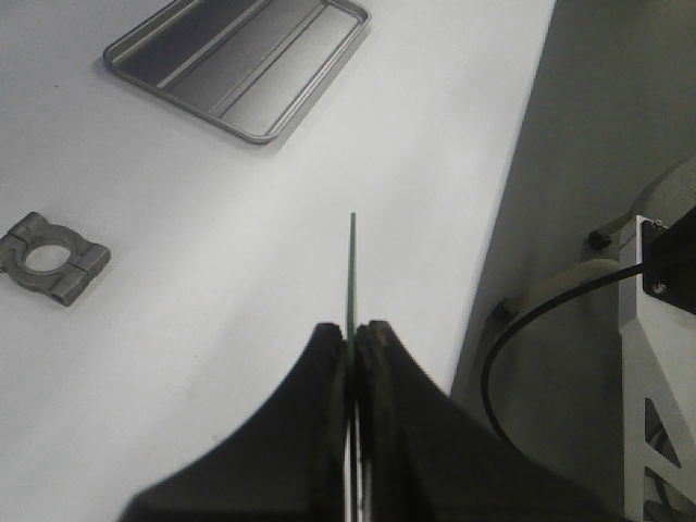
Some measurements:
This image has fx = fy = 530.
**Question:** Measure how far the point at (592, 237) and the point at (34, 65) are from each other.
(1) 3328 millimetres
(2) 1519 millimetres
**Answer:** 2

**Question:** Distance, the point at (646, 347) to the point at (395, 189)?
(1) 350 millimetres
(2) 223 millimetres
**Answer:** 2

**Question:** Measure the straight-line distance from the point at (153, 457) to the point at (75, 301).
(1) 311 millimetres
(2) 98 millimetres
(3) 174 millimetres
**Answer:** 2

**Question:** Of the two, the point at (646, 347) and the point at (75, 301), which one is farther back?
(1) the point at (75, 301)
(2) the point at (646, 347)
**Answer:** 2

**Question:** Please tell me the depth of the point at (153, 457) as seen from the camera.
(1) 434 millimetres
(2) 263 millimetres
**Answer:** 2

**Question:** In this picture, how far from the camera is the point at (661, 322)?
(1) 414 millimetres
(2) 838 millimetres
**Answer:** 1

**Question:** What's the distance to the point at (34, 65) from the camera position?
(1) 59 millimetres
(2) 393 millimetres
(3) 208 millimetres
(4) 110 millimetres
**Answer:** 2

**Question:** Which is farther away in this picture, the point at (592, 237) or the point at (395, 189)?
(1) the point at (395, 189)
(2) the point at (592, 237)
**Answer:** 2

